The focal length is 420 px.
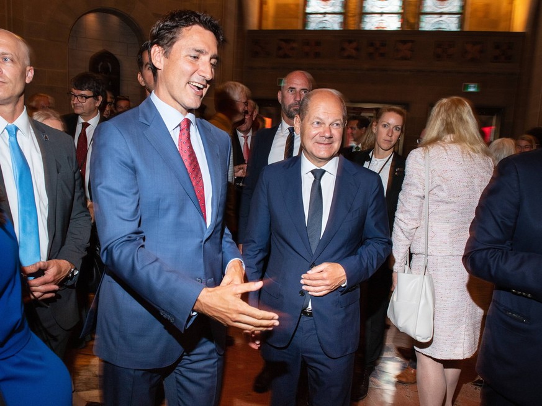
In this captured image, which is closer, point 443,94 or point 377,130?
point 377,130

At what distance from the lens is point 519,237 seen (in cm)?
160

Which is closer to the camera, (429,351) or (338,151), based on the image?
(338,151)

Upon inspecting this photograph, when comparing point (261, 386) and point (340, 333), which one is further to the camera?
point (261, 386)

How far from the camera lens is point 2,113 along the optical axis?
1.93m

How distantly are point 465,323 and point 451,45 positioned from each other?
10.2 m

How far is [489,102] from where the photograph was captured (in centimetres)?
1078

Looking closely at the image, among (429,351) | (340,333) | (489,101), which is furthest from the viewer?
(489,101)

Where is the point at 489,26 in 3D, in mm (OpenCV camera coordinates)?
(5905, -4772, 11438)

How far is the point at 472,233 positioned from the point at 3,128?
211 centimetres

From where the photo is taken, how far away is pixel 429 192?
2.54 metres

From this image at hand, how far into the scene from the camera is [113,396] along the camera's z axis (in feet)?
5.19

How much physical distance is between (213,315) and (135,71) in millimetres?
9611

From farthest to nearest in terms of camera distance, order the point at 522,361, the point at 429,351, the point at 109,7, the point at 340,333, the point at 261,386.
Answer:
the point at 109,7 > the point at 261,386 > the point at 429,351 > the point at 340,333 > the point at 522,361

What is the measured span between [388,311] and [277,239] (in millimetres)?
876

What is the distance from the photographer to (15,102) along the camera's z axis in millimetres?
1969

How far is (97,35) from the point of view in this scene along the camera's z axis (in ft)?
30.4

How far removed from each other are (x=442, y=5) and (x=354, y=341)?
1202 centimetres

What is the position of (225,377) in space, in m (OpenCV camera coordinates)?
(-0.36, 1.36, 3.32)

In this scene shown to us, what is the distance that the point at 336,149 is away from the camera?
206 centimetres

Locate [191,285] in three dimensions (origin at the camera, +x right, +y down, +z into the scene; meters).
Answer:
(-0.25, 0.26, 1.35)

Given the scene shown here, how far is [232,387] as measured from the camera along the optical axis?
10.4 feet

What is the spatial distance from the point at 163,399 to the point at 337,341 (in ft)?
5.36
